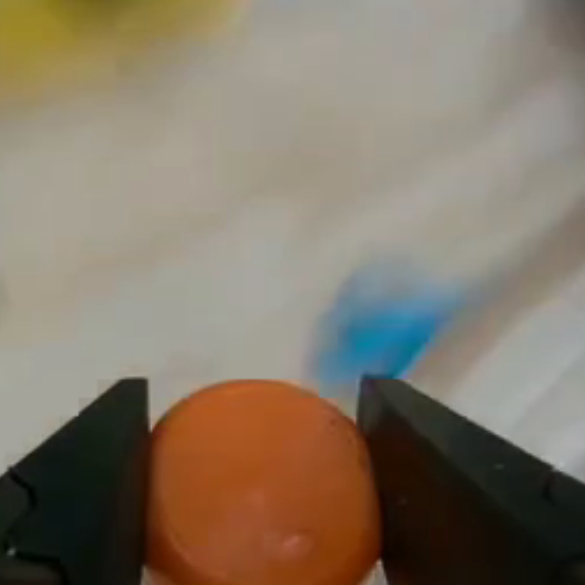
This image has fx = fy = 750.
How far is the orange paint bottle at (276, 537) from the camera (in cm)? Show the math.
Physical size ≈ 2.8 cm
Opposite edges: (149, 537), (378, 537)
Size in pixels = 378 - 149 = 229 px
Distance = focal length · physical size / size in pixels = 750 · 2.8 / 229 = 9.2 cm
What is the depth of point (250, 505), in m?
0.091
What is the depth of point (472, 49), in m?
0.450
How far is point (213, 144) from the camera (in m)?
0.346
